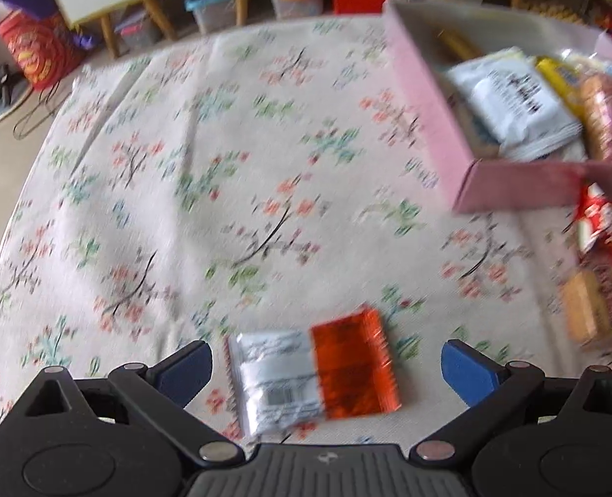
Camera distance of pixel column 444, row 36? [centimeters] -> 26 cm.
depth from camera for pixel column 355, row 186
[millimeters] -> I'd say 215 mm.
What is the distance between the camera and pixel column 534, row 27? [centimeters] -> Roughly 26 cm from the viewpoint.
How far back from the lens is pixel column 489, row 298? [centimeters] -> Close to 17 cm.
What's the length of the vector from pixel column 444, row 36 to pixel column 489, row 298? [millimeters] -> About 225 mm, straight-line.
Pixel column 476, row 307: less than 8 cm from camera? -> no
